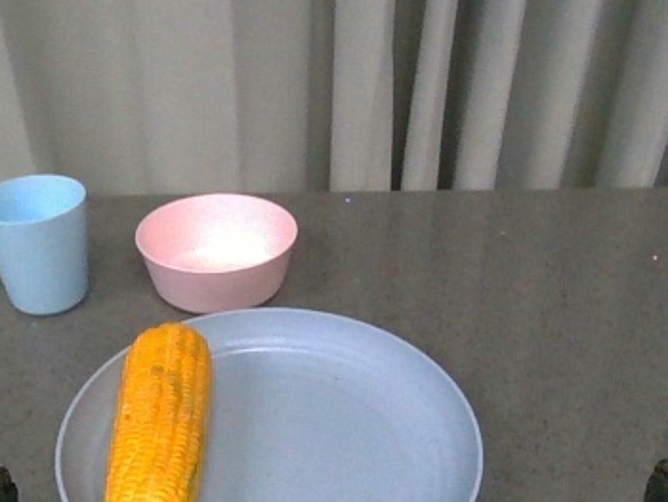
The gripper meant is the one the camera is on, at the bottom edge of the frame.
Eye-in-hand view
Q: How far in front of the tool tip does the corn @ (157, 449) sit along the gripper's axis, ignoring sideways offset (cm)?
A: ~21.1 cm
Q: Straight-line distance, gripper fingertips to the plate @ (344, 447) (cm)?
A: ~33.4 cm
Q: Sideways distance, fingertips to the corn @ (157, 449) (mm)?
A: left: 61 mm
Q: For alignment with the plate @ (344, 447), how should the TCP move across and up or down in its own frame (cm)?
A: right: 3.5 cm, then down: 21.0 cm
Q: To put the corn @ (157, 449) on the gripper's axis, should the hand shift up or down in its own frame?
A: down
